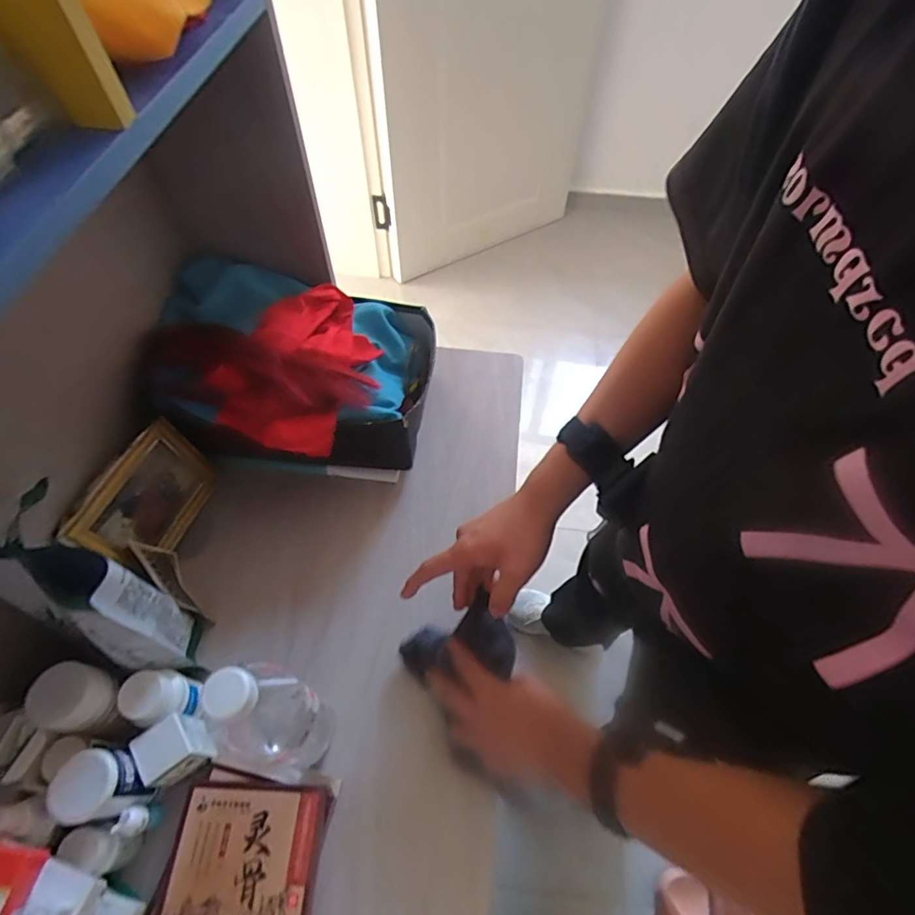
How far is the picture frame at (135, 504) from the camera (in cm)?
56.9
